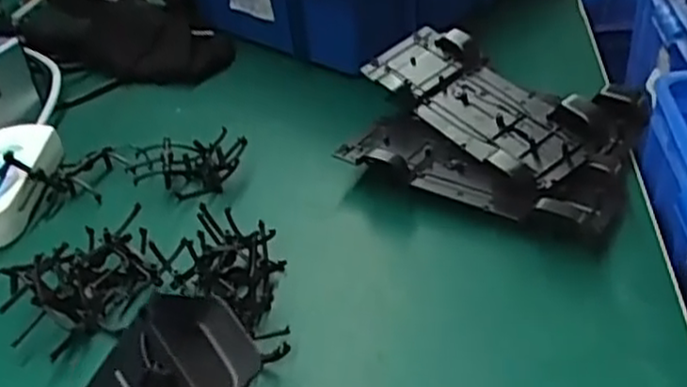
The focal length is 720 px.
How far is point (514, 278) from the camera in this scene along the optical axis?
0.445 m

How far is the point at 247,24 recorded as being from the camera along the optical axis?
2.523ft

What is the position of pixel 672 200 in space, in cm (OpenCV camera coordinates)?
(37.5, 0.7, 82.7)

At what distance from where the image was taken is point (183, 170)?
57.6 cm

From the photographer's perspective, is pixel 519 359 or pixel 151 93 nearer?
pixel 519 359

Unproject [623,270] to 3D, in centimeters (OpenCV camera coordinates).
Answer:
(17.1, 4.7, 44.4)

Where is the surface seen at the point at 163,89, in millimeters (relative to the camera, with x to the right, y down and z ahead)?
(-178, -102, 712)

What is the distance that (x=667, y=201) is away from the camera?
841mm

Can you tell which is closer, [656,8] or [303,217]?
[303,217]

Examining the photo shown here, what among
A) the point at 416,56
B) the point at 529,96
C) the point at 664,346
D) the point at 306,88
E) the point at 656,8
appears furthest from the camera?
the point at 656,8

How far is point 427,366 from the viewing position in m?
0.408

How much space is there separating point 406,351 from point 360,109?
0.938 ft

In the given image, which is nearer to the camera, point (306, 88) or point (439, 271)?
point (439, 271)

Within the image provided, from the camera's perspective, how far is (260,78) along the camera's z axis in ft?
2.370

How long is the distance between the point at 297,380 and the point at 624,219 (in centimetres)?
23.6

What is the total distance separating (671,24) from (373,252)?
0.935 metres

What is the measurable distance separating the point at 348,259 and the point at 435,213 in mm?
71

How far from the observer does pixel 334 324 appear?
1.393ft

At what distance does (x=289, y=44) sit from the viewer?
723 millimetres

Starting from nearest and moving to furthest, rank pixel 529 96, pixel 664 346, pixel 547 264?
pixel 664 346, pixel 547 264, pixel 529 96

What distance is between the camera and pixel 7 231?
525mm

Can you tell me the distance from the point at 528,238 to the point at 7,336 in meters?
0.323

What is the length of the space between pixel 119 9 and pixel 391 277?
45.0 cm
